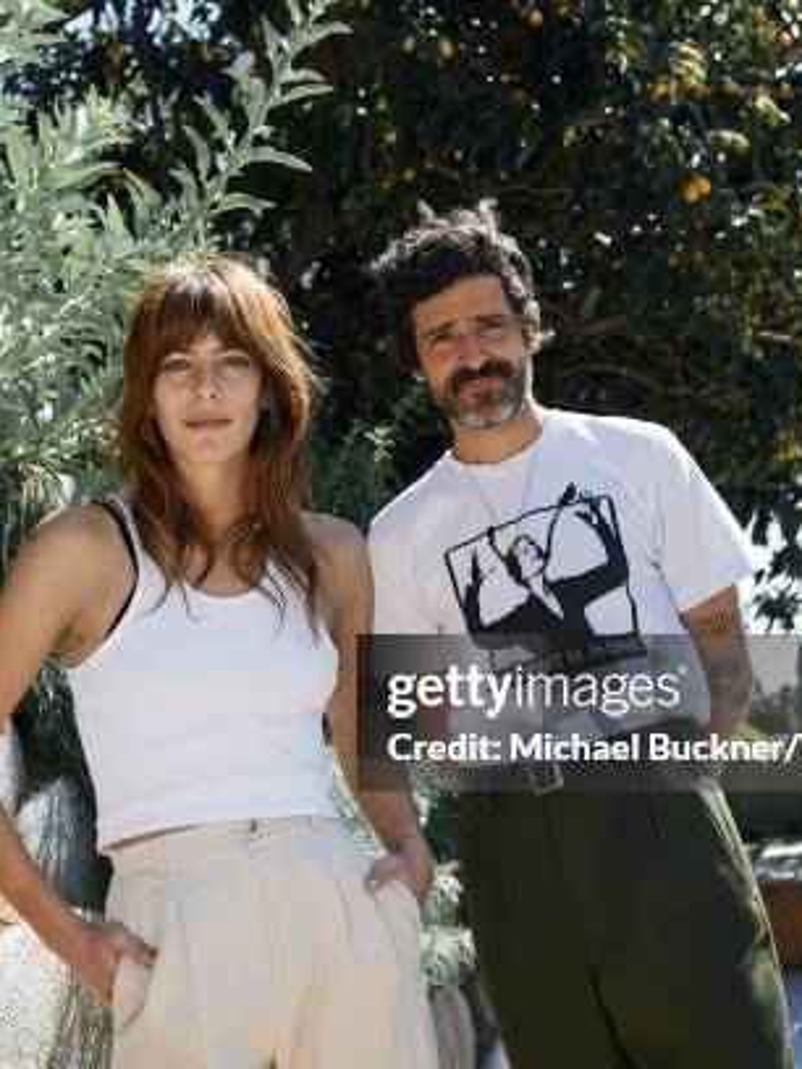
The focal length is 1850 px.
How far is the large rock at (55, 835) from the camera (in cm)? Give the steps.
Edges: (52, 780), (96, 911)
Real size ≈ 28.4 cm
Size in pixels = √((96 − 52)² + (911 − 780)²) = 138 px
Depth = focal length × real size ÷ size in pixels = 1850 × 28.4 ÷ 138 = 380.7 cm
